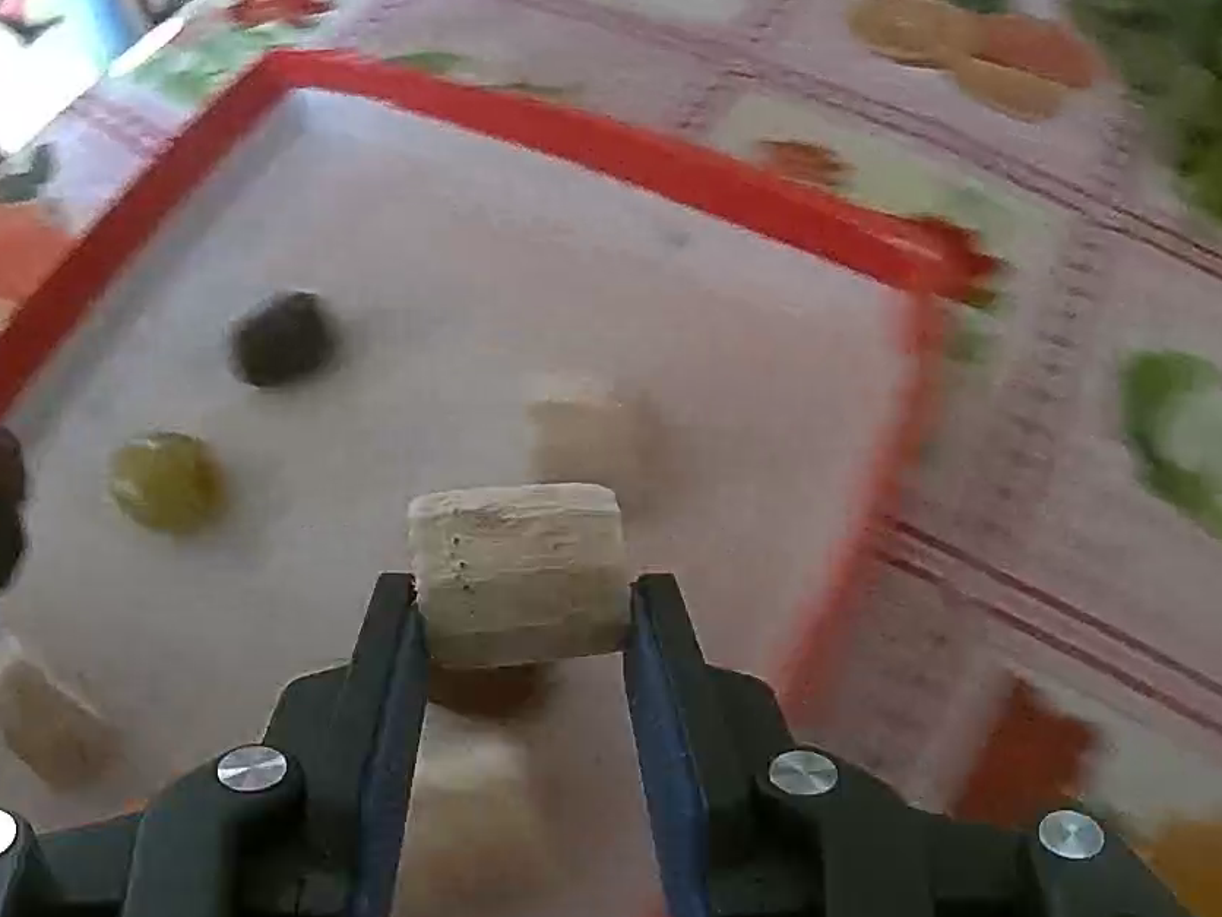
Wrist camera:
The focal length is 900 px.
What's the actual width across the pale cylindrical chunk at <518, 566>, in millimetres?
Approximately 27 mm.
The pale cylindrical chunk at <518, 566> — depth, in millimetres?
I'd say 113 mm.
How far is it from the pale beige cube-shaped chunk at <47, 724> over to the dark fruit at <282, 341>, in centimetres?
Close to 10.4 cm.
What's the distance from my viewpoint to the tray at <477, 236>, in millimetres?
234 mm.
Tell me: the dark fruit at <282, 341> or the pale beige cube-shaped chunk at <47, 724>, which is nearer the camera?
The pale beige cube-shaped chunk is nearer.
